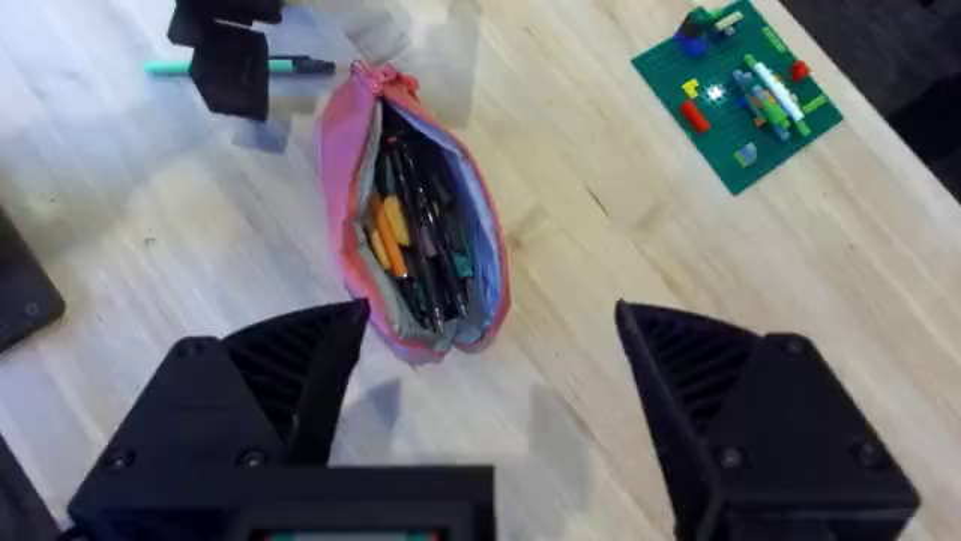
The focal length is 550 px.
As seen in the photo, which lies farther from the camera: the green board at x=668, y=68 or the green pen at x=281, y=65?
The green board
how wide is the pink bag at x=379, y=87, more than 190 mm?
No
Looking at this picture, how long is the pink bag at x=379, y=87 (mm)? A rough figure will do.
Roughly 207 mm
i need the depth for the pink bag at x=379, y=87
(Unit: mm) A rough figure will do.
Roughly 360 mm
